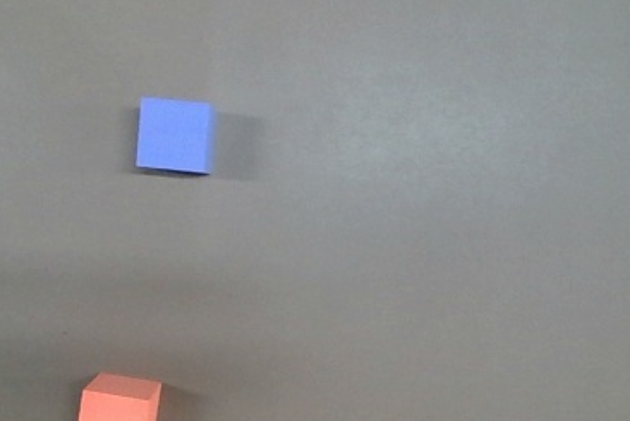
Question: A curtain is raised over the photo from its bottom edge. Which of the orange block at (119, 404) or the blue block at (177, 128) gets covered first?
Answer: the orange block

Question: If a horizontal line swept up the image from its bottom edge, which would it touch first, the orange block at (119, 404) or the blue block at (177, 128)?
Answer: the orange block

